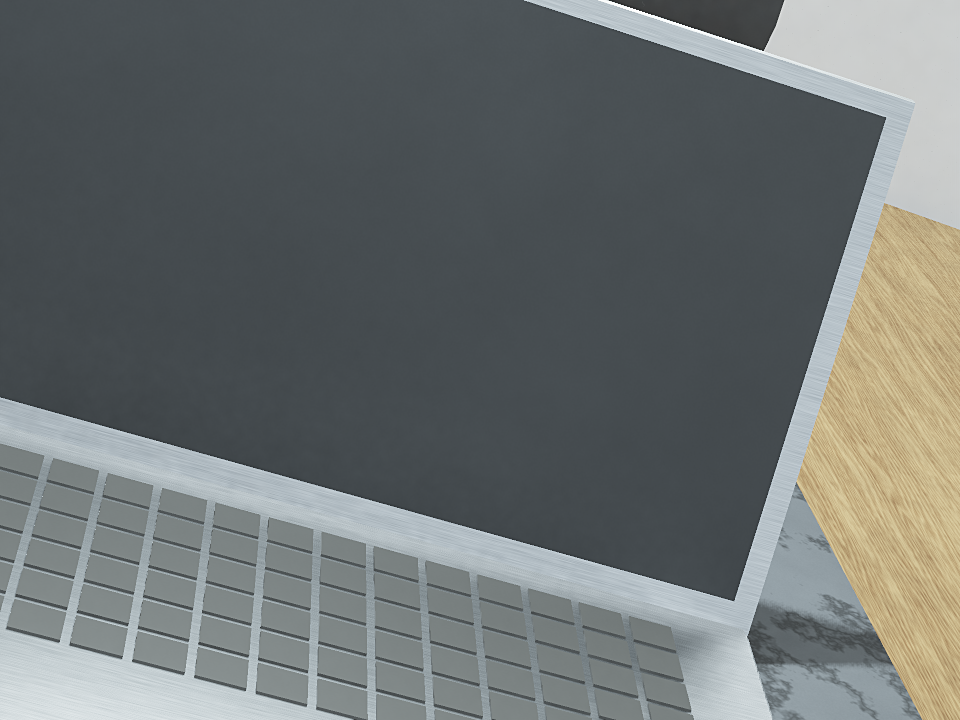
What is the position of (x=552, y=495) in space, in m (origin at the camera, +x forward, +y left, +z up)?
(0.798, -0.026, -0.049)

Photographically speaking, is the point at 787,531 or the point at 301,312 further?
the point at 787,531

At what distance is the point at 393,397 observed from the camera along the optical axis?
78.5 cm

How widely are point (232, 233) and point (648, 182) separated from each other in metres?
0.15

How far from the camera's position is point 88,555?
708 millimetres

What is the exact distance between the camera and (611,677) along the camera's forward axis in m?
0.75

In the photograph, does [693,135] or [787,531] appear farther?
[787,531]

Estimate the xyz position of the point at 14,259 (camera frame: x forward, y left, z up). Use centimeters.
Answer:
(76.0, 15.9, 3.4)

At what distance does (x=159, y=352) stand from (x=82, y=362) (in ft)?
0.09

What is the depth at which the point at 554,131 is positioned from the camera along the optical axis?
783mm

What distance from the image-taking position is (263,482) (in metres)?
0.78

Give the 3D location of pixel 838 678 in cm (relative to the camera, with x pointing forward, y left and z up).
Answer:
(83.2, -13.4, -11.9)

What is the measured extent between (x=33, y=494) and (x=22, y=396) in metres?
0.05

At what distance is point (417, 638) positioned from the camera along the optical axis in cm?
72.9

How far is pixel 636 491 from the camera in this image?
0.80 m

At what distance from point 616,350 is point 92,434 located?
18.7 centimetres

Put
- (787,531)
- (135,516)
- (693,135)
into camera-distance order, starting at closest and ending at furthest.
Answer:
(135,516) → (693,135) → (787,531)

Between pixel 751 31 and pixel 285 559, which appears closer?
pixel 285 559

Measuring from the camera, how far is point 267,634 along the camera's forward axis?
0.70m

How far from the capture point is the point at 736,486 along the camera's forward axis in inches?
31.81

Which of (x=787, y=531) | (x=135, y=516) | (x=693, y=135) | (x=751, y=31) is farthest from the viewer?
(x=751, y=31)

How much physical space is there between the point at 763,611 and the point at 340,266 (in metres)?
0.22

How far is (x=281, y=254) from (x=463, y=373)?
7.7 centimetres
